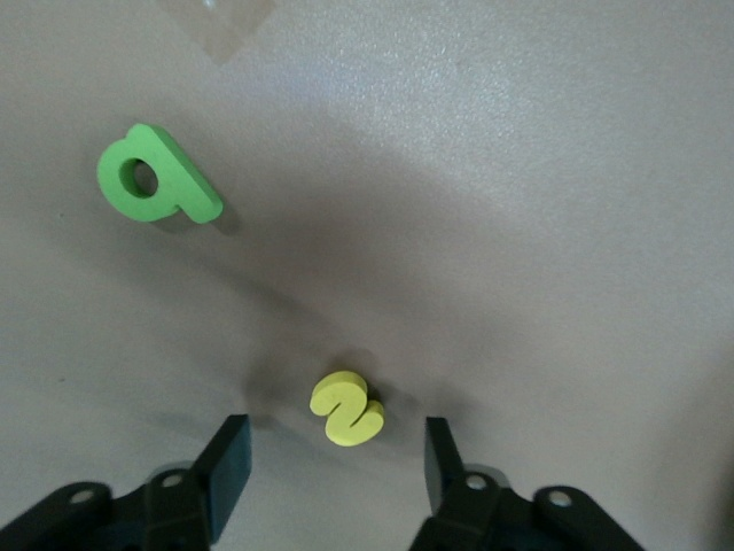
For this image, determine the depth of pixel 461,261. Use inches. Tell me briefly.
Roughly 6 inches.
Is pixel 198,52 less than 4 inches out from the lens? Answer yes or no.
no
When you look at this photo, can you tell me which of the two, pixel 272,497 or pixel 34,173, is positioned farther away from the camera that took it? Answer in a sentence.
Pixel 272,497, it's more distant.
